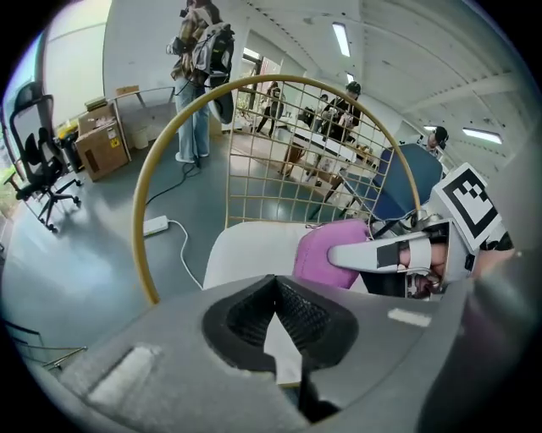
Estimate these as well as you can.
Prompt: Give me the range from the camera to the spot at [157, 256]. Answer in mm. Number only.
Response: 504

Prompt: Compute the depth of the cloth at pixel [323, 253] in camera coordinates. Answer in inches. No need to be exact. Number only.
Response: 6

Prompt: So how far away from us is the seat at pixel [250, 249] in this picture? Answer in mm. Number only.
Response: 210

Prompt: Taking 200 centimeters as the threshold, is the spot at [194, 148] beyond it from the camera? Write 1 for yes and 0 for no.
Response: 0

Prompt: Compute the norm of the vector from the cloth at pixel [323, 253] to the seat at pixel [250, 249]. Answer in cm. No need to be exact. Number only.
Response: 12

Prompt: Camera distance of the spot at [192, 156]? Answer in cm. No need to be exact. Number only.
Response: 105

